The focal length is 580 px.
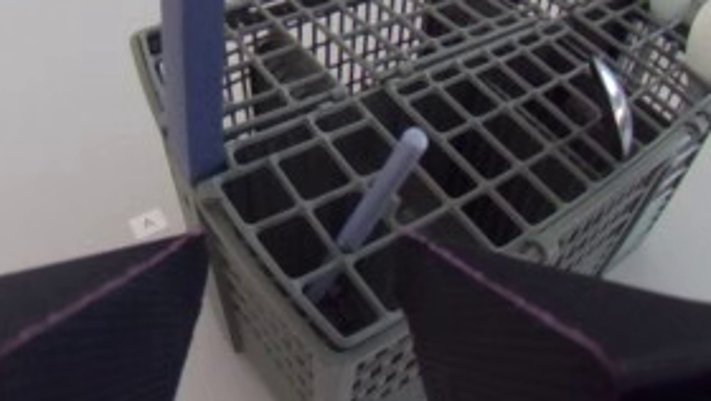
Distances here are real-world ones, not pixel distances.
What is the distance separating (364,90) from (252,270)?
0.073 m

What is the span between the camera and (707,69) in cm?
19.7

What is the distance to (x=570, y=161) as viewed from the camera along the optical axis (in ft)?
0.552

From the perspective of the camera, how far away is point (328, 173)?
16.4 cm

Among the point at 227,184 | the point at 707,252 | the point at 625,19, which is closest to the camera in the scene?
the point at 227,184

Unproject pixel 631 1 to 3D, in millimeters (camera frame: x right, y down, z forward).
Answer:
(131, -87, 235)

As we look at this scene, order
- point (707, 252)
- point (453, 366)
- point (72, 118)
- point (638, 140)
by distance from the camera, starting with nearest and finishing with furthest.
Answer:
point (453, 366) → point (638, 140) → point (707, 252) → point (72, 118)

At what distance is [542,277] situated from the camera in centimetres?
7.4

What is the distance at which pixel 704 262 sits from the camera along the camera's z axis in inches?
11.33

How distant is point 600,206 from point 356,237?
0.242 ft

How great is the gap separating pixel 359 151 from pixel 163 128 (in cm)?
6.1

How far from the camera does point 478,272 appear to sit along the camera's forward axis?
3.12 inches

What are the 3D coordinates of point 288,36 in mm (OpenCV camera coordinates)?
(-24, -58, 196)

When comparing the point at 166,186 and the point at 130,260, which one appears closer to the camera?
the point at 130,260

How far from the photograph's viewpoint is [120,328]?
0.070 m

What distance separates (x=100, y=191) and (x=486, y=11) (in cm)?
22.4

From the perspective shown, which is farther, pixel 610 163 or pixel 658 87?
pixel 658 87

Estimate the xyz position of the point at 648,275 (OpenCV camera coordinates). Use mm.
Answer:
(159, 46, 283)

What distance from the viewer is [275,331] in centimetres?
16.7

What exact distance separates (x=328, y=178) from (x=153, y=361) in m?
0.091

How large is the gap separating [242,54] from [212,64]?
62mm

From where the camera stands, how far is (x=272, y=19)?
0.207m

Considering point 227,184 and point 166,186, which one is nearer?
point 227,184
